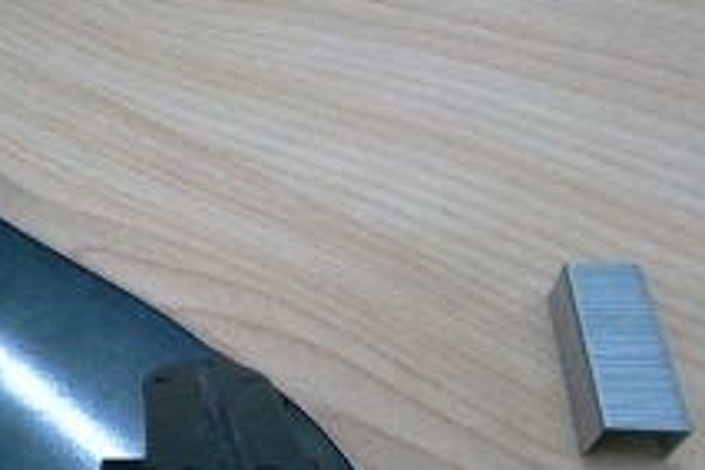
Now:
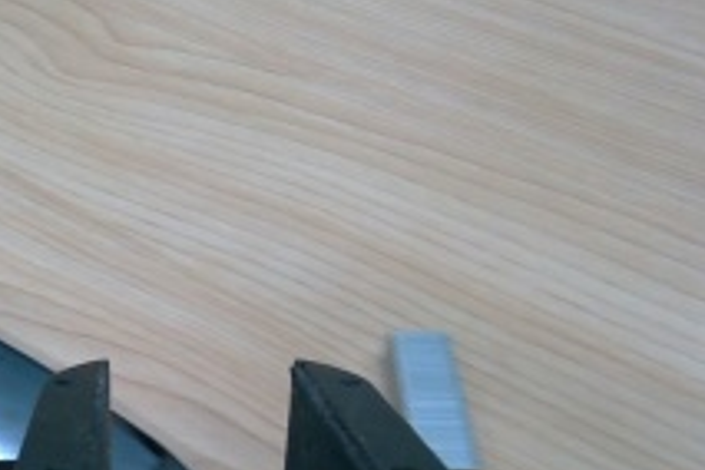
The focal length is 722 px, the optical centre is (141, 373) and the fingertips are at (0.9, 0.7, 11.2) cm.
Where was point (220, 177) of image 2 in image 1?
[345, 96]
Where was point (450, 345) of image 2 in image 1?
[641, 280]
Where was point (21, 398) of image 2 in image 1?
[117, 336]
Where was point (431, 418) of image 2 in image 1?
[623, 366]
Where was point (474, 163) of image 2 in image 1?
[664, 69]
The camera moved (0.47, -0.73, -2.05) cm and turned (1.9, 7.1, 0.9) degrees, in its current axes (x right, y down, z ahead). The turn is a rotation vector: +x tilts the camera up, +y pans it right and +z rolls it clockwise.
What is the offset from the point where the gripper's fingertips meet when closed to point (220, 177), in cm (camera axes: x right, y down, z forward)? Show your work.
Match in image 1: (345, 96)
Lens distortion: small
With the camera's turn undone = (345, 96) rotated by (-1.9, -7.1, -0.9) degrees = (245, 128)
Disparity in y = 128 - 177 = -49 px
Pixels from centre = 128 - 373 = -245 px
Depth = (focal length · move down - pixels from centre · move ahead) / disparity = (722 · (-0.73) - (-245) · (-2.05)) / (-49) = (-527.06 - 502.25) / (-49) = -1029.31 / (-49) = 21.0 cm
Right of the camera = (x - centre x) · depth / focal length = (220 - 141) · 21.0 / 722 = 2.3 cm
Down from the camera = (y - centre y) · depth / focal length = (177 - 373) · 21.0 / 722 = -5.7 cm
From the fingertips = (right, down, depth) - fingertips = (2.3, -5.7, 21.0) - (0.9, 0.7, 11.2) = (1.4, -6.4, 9.8) cm
Is that point where the fingertips would close? no
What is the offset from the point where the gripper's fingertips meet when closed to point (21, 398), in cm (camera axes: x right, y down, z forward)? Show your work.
Match in image 1: (117, 336)
Lens distortion: small
With the camera's turn undone = (117, 336) rotated by (-1.9, -7.1, -0.9) degrees = (26, 361)
Disparity in y = 361 - 398 = -37 px
Pixels from centre = 361 - 373 = -12 px
Depth = (focal length · move down - pixels from centre · move ahead) / disparity = (722 · (-0.73) - (-12) · (-2.05)) / (-37) = (-527.06 - 24.6) / (-37) = -551.66 / (-37) = 14.9 cm
Right of the camera = (x - centre x) · depth / focal length = (21 - 141) · 14.9 / 722 = -2.5 cm
Down from the camera = (y - centre y) · depth / focal length = (398 - 373) · 14.9 / 722 = 0.5 cm
From the fingertips = (right, down, depth) - fingertips = (-2.5, 0.5, 14.9) - (0.9, 0.7, 11.2) = (-3.4, -0.2, 3.7) cm
Is that point where the fingertips would close? no
